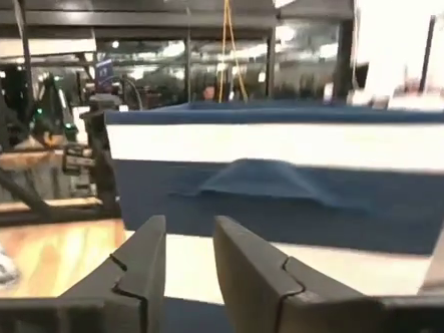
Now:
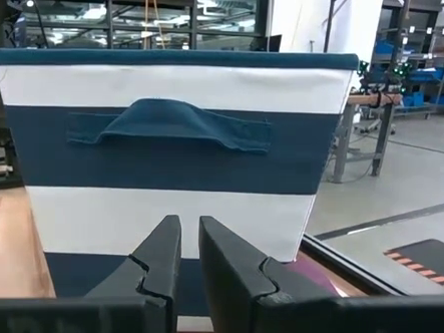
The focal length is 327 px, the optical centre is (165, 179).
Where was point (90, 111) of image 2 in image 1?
[192, 166]
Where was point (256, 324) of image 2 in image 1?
on the gripper
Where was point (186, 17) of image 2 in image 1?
[264, 47]
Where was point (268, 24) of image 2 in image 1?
[353, 53]
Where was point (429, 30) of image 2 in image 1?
out of view
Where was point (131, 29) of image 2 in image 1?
[208, 62]
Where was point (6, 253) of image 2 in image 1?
hidden
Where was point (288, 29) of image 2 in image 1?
[375, 54]
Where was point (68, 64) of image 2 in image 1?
[174, 124]
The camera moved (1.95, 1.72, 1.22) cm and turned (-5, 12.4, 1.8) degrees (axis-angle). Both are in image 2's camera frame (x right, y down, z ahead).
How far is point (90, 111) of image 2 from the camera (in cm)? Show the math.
Match in image 1: (192, 166)
Lens distortion: small
Without the rotation = (192, 166) rotated by (5, -12.4, -1.8) degrees = (120, 137)
Parallax in x = 120 - 90 = 30 px
Pixels from centre = 120 - 165 = -45 px
Depth = (focal length * move right - pixels from centre * move ahead) / parallax = (327 * 1.95 - (-45) * 1.22) / 30 = (637.65 - (-54.9)) / 30 = 692.55 / 30 = 23.1 cm
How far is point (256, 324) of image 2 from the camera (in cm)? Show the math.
Match in image 1: it moves with the camera, so can't triangulate
Depth by eye: about 5.9 cm
